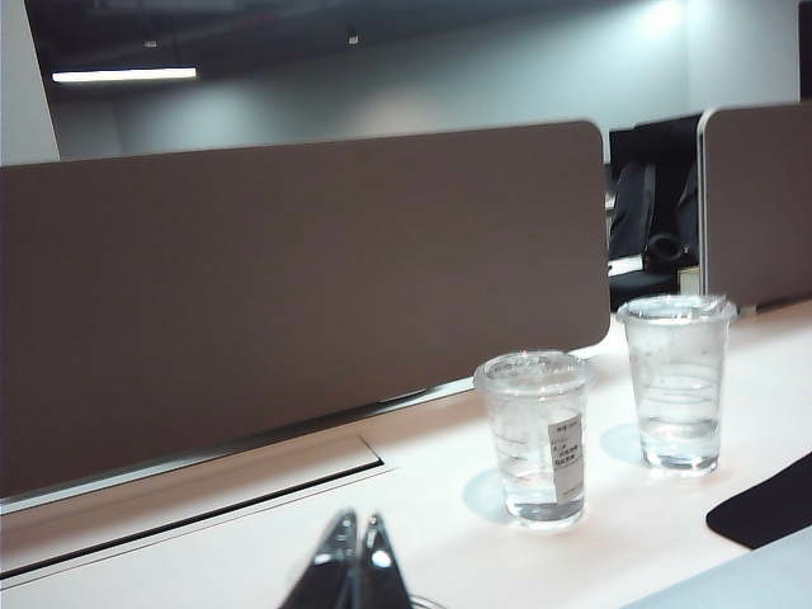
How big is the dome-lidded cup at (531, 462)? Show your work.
True size ≈ 14.0 cm
Edges: (531, 352), (531, 522)
Size in the image = 522 − 352 = 170 px
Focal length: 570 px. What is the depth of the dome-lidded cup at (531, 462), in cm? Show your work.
Distance = focal length × true size / size in the image = 570 × 14.0 / 170 = 46.9 cm
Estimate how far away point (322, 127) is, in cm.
433.9
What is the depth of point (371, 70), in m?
4.265
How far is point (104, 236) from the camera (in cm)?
62.1
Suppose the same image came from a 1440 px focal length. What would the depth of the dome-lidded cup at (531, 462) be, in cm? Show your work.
Distance = focal length × true size / size in the image = 1440 × 14.0 / 170 = 118.6 cm
